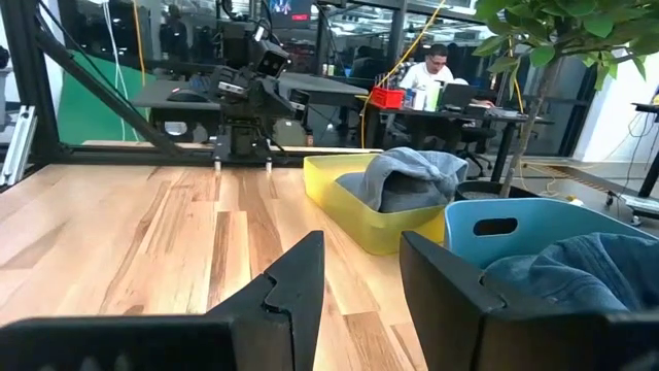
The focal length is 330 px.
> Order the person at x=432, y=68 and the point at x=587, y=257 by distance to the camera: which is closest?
point at x=587, y=257
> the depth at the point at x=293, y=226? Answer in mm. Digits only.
513
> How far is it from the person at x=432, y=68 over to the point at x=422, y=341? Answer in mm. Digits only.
3525
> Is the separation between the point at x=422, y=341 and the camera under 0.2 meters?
yep
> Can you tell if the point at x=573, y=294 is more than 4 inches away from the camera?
yep
